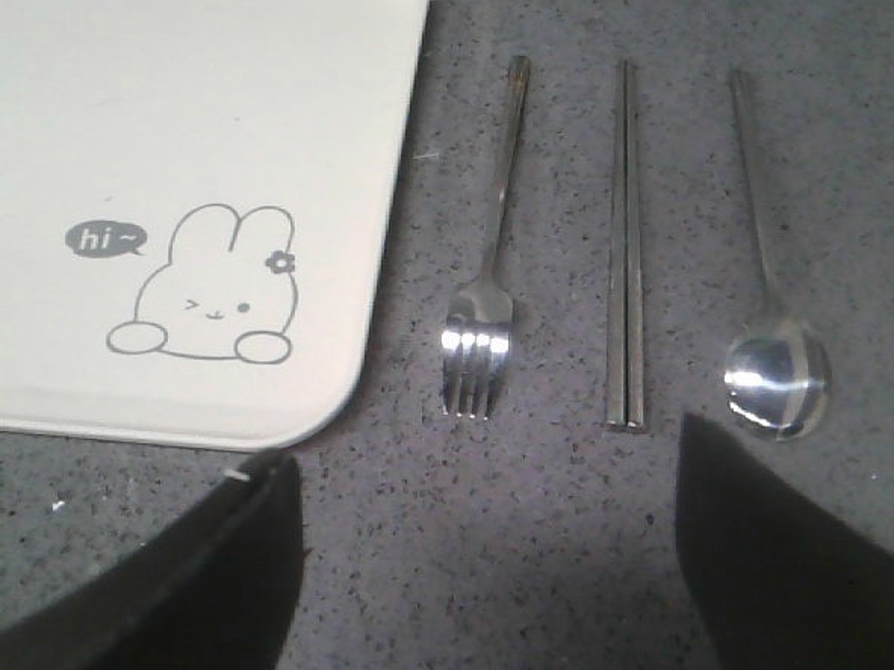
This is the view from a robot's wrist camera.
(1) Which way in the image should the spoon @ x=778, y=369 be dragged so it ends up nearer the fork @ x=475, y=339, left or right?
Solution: Left
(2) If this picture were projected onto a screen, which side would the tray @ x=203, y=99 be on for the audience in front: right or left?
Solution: Left
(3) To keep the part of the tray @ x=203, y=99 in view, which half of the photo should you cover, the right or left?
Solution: Right
